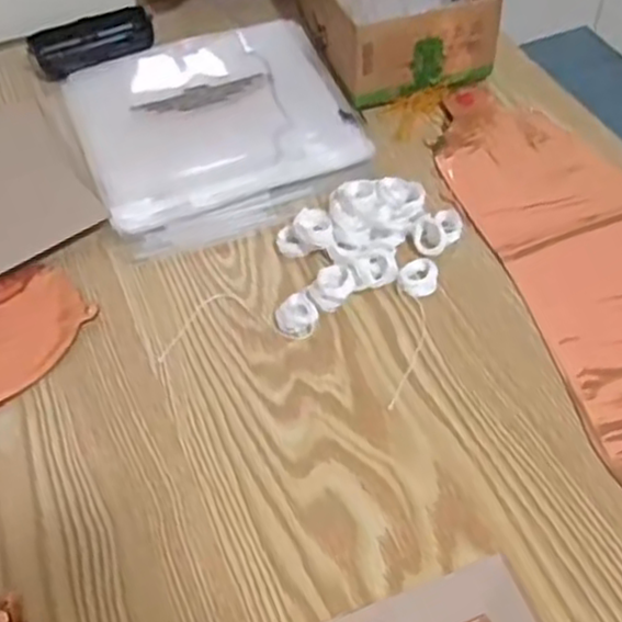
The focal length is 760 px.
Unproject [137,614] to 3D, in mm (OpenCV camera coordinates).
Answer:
(-91, 159, 388)

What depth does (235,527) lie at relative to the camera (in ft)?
1.37

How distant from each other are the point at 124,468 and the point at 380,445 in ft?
0.50

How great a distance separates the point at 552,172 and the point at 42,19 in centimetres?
52.5

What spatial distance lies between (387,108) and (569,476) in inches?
14.20

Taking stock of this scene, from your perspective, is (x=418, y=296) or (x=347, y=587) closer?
(x=347, y=587)

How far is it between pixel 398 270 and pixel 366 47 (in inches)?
7.81

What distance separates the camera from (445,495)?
1.377 feet

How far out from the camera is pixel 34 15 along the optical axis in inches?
30.77

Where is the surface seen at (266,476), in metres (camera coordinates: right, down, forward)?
(-0.026, 0.096, 0.437)

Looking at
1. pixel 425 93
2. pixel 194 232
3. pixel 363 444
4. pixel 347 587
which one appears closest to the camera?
pixel 347 587

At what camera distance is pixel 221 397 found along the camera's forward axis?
477mm

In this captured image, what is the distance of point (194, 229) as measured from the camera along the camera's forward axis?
57.2 cm

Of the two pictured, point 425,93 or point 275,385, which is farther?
point 425,93

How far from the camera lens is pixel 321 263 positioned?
1.793ft

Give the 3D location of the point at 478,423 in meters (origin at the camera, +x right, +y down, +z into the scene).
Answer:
(0.100, 0.068, 0.452)

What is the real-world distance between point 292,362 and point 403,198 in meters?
0.15

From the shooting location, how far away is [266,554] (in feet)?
1.33

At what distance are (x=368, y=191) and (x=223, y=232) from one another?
0.364 feet

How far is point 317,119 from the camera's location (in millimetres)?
634

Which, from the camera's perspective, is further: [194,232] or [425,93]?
[425,93]

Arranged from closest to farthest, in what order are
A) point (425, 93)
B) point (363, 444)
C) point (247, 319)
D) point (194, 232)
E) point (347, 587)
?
point (347, 587)
point (363, 444)
point (247, 319)
point (194, 232)
point (425, 93)

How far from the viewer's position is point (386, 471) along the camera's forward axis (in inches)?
17.04
